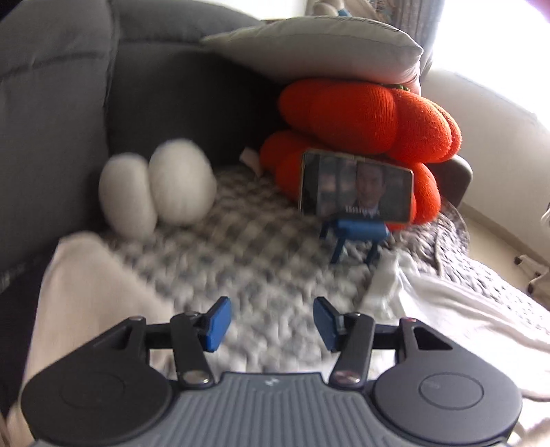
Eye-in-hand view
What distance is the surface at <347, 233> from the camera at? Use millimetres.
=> 287 millimetres
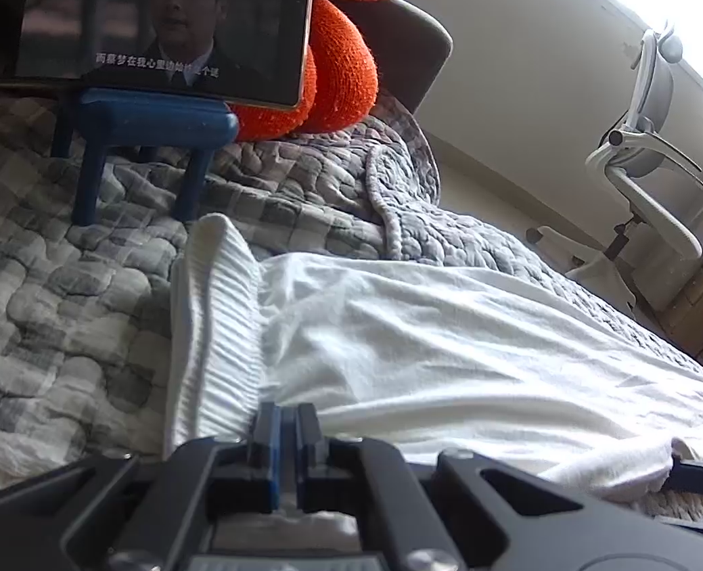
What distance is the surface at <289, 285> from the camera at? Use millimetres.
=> 200 millimetres
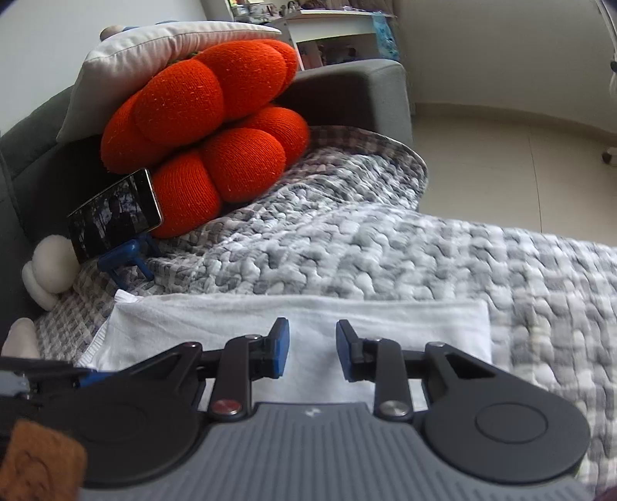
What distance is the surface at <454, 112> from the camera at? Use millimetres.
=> 1548 millimetres
